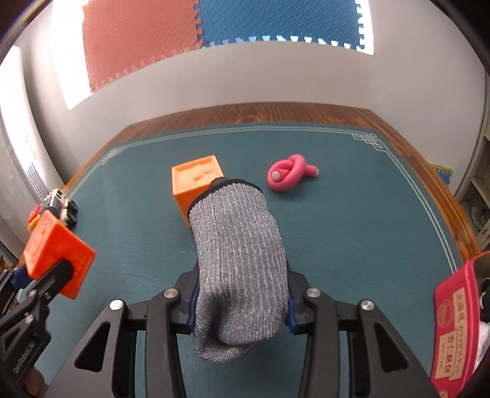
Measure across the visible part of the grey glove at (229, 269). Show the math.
Actual span ≈ 4.2 cm
Edge pixels: (198, 271), (287, 267)
Apparent span = √((287 - 198)² + (271 - 267)²) = 89 px
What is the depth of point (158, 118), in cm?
61.5
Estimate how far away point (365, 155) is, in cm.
28.7
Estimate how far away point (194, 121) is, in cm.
50.4
